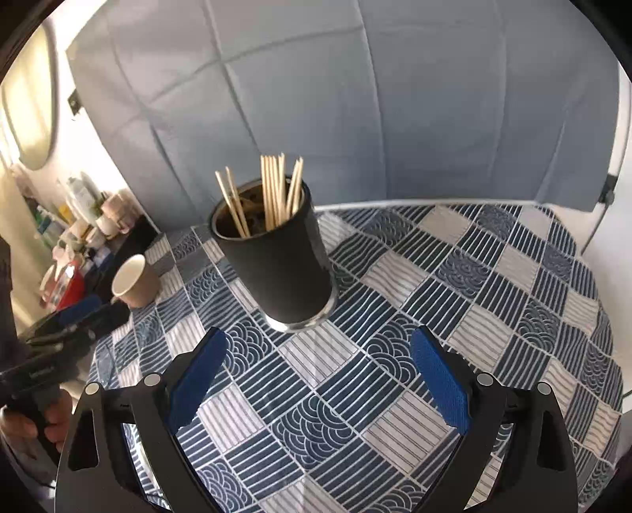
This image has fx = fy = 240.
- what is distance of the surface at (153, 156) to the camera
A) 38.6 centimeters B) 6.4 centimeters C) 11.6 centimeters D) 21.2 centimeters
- A
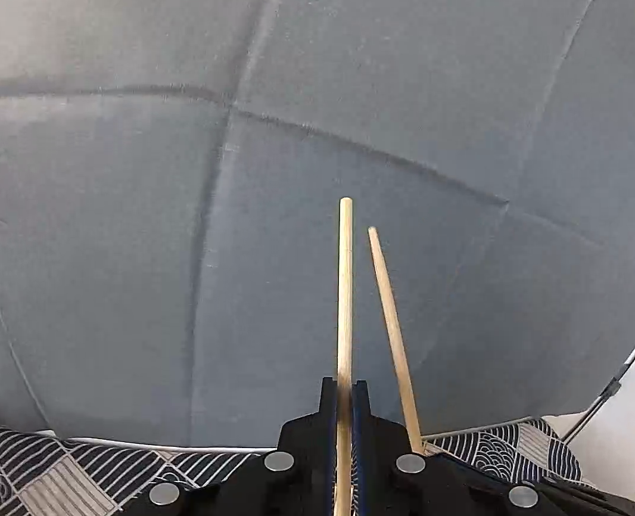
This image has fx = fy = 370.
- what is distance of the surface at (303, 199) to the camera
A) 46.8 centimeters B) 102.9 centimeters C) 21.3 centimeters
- C
